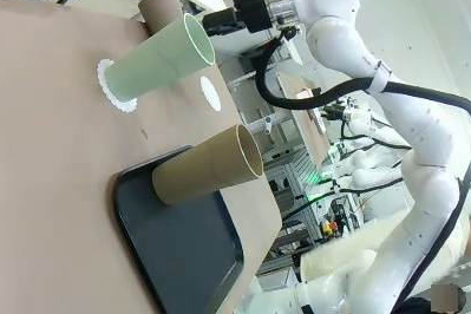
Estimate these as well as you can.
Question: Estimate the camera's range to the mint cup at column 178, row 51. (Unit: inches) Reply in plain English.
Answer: The estimated depth of the mint cup at column 178, row 51 from the camera is 22.7 inches.

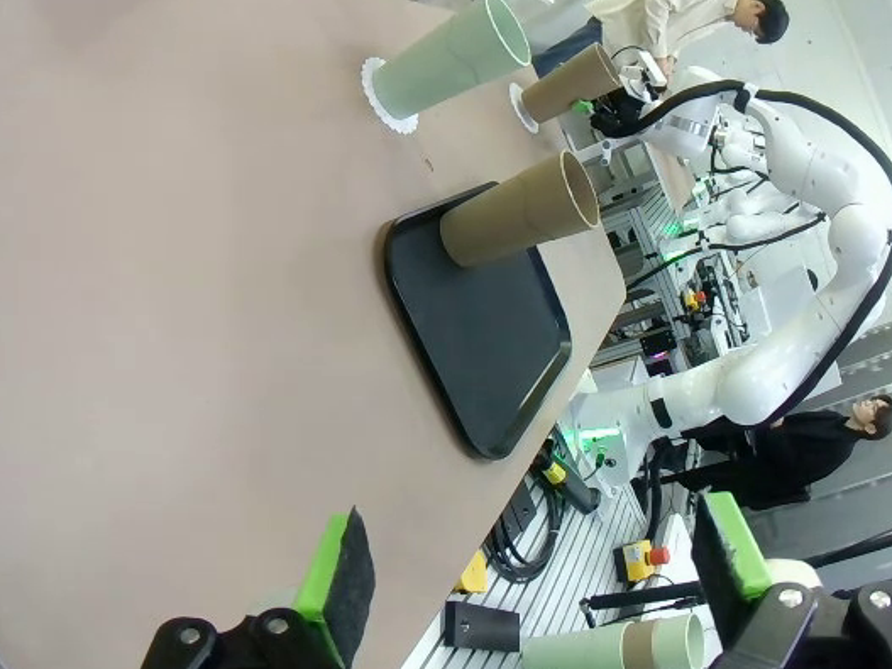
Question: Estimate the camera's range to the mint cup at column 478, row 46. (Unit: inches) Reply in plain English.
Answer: The estimated depth of the mint cup at column 478, row 46 from the camera is 22.7 inches.

